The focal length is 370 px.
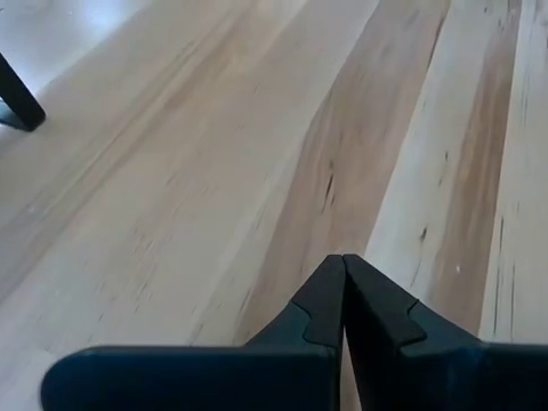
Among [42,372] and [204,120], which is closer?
[42,372]

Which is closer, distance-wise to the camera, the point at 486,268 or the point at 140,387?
the point at 140,387

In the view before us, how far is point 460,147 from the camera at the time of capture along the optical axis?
16.2 centimetres

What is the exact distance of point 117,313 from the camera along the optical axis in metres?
0.129

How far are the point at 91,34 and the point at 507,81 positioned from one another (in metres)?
0.234

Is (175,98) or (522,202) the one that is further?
(175,98)

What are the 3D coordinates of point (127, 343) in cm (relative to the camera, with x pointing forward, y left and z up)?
(12.4, 4.7, -4.4)

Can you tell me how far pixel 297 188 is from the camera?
15.4 cm

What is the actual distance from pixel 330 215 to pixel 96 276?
0.290 ft

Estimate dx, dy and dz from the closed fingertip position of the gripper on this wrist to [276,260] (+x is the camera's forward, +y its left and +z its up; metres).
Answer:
(0.029, 0.020, 0.000)

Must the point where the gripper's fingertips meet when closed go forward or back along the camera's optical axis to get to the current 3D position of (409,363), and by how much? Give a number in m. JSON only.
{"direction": "back", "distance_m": 0.056}

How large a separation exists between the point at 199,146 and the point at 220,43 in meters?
0.079

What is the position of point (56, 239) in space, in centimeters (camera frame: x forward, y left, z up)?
(14.8, 8.1, -1.3)

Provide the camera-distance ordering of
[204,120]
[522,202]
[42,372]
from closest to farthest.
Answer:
1. [42,372]
2. [522,202]
3. [204,120]

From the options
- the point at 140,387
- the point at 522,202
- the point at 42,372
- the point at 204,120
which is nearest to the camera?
the point at 140,387

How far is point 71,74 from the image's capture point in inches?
8.04

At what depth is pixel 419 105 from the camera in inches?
7.03

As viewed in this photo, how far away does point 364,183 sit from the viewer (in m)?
0.154

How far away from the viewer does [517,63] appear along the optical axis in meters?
0.194

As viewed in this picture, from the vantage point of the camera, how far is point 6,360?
12.3 cm

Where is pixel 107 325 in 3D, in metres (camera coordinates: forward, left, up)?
(0.127, 0.054, -0.040)

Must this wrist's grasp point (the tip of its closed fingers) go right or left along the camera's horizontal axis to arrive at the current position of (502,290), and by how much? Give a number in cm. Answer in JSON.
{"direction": "right", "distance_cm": 6.0}

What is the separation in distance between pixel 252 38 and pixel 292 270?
5.79 inches

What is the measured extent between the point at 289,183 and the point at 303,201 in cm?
1.1

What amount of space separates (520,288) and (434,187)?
0.165 feet

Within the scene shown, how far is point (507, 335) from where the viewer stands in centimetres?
11.5

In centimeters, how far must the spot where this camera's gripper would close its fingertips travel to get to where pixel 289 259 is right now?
3.2
